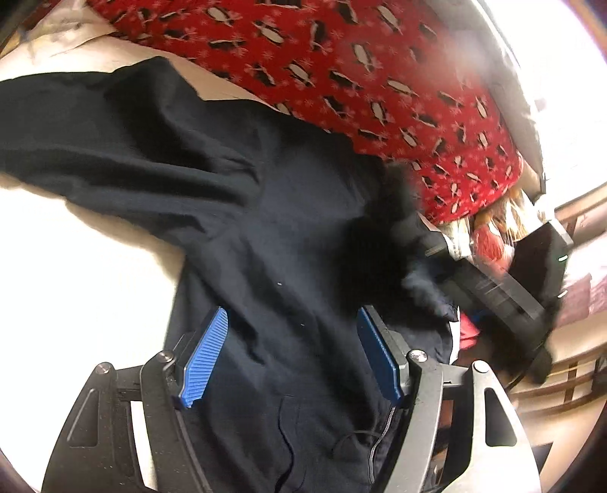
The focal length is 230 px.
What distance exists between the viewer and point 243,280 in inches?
6.47

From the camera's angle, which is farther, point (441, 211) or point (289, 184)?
point (441, 211)

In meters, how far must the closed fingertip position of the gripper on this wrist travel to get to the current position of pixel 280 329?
0.051

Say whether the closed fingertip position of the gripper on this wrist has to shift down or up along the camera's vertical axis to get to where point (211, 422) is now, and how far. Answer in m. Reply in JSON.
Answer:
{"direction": "down", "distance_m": 0.085}

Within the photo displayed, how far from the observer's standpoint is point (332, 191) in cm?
27.4

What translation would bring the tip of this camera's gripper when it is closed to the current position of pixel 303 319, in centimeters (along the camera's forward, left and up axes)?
(5.2, -0.7, -2.2)

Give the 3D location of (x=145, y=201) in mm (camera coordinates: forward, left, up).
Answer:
(138, 105, 34)

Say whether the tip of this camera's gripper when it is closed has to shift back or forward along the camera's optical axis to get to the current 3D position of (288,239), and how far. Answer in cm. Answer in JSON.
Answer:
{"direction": "forward", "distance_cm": 7.2}

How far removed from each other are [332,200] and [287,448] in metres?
0.260

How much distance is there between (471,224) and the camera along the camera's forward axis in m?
0.708

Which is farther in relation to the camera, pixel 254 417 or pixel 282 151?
pixel 282 151

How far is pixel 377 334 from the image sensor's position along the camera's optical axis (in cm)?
8.8

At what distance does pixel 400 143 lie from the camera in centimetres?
36.4

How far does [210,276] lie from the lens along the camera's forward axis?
0.151m

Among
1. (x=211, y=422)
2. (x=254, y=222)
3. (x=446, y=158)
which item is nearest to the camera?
(x=211, y=422)

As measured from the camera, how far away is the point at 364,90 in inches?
11.38

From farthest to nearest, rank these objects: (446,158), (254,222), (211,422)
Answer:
1. (446,158)
2. (254,222)
3. (211,422)

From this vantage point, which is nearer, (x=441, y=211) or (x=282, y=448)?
(x=282, y=448)

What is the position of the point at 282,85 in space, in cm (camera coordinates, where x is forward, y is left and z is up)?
(30.1, 1.9, 25.7)

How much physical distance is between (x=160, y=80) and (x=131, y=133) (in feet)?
0.169

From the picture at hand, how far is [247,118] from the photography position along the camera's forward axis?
234 mm

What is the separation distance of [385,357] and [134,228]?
180mm

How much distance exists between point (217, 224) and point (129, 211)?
0.067 meters

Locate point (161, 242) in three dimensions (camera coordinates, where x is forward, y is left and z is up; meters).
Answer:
(0.156, 0.100, 0.005)

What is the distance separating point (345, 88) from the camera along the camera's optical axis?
0.294m

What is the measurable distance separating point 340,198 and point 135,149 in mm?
230

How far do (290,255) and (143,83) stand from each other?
20.1 cm
